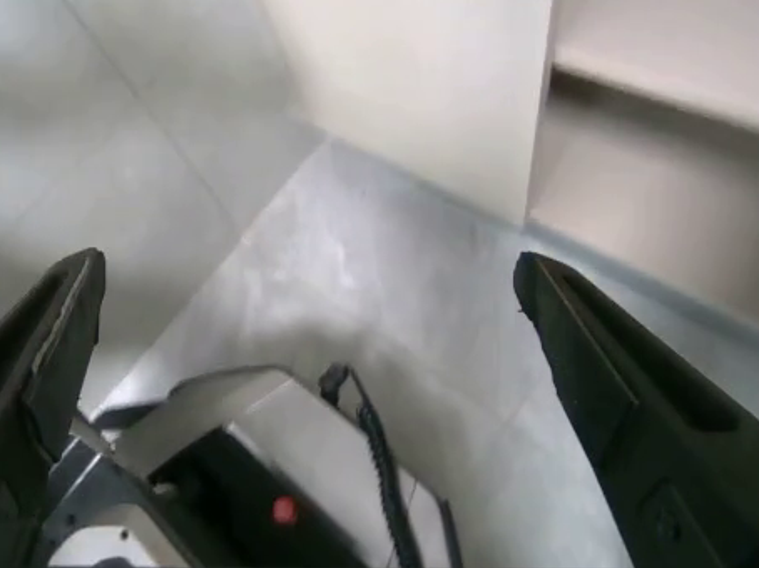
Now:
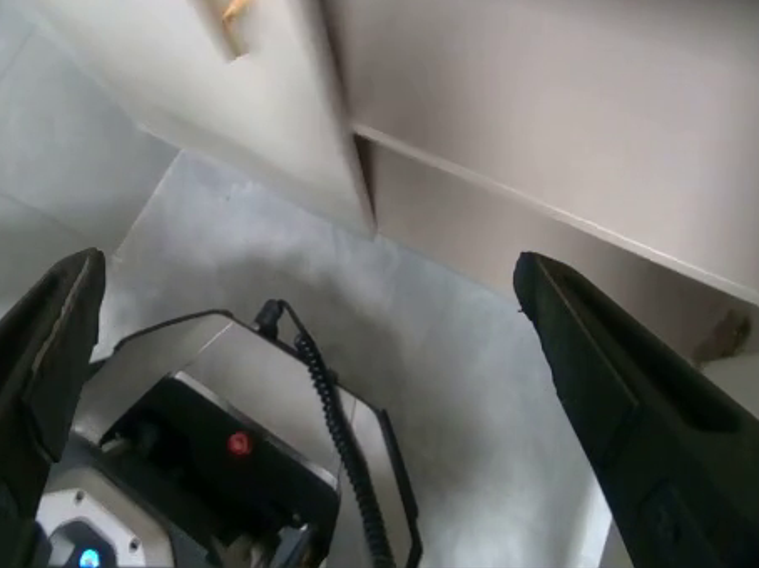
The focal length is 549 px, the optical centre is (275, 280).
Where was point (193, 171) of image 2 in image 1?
[336, 163]
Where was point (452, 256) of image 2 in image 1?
[615, 247]
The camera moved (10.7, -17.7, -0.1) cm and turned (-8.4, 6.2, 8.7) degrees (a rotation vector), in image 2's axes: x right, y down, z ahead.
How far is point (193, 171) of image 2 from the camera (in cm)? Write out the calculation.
Match in image 1: (336, 163)
Lens distortion: small
Corrected for the turn = (336, 163) rotated by (8.4, -6.2, -8.7) degrees = (252, 73)
Shift in y = 73 − 171 = -98 px
Pixels from centre = 73 − 280 = -207 px
Depth = (focal length × move down − pixels from centre × move ahead) ÷ shift = (549 × (-17.7) − (-207) × (-0.1)) ÷ (-98) = (-9717.3 − 20.7) ÷ (-98) = -9738 ÷ (-98) = 99.4 cm
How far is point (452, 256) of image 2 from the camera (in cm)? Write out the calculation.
Match in image 1: (615, 247)
Lens distortion: small
Corrected for the turn = (615, 247) rotated by (8.4, -6.2, -8.7) degrees = (531, 124)
Shift in y = 124 − 256 = -132 px
Pixels from centre = 124 − 280 = -156 px
Depth = (focal length × move down − pixels from centre × move ahead) ÷ shift = (549 × (-17.7) − (-156) × (-0.1)) ÷ (-132) = (-9717.3 − 15.6) ÷ (-132) = -9732.9 ÷ (-132) = 73.7 cm
